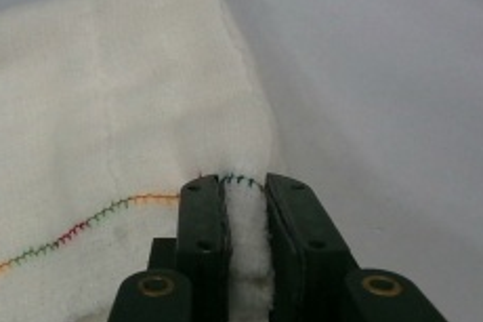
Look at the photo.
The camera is 132 mm above the tabletop.
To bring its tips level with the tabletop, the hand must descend 28 mm.
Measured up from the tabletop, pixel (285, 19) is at 0 mm.
